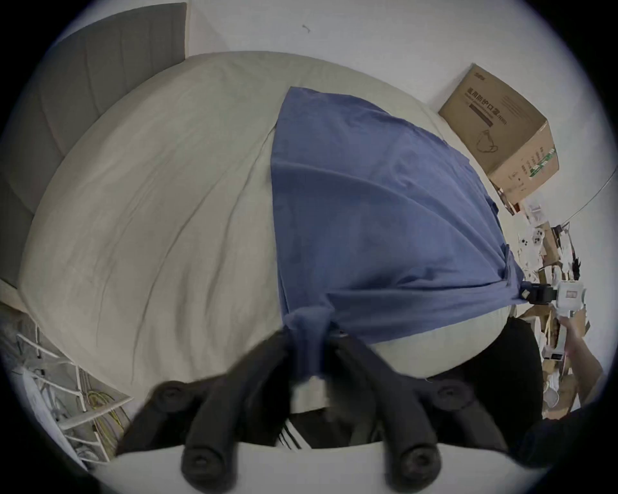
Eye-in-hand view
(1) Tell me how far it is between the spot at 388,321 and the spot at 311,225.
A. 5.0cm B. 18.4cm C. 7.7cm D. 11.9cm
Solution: D
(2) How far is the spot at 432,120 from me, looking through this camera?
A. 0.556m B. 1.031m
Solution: A
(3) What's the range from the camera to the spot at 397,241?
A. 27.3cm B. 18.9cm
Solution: B
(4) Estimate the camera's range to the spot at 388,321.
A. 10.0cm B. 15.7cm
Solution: B
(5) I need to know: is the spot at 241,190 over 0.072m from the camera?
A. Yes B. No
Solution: A
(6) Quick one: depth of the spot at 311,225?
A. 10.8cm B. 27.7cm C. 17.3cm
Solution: C
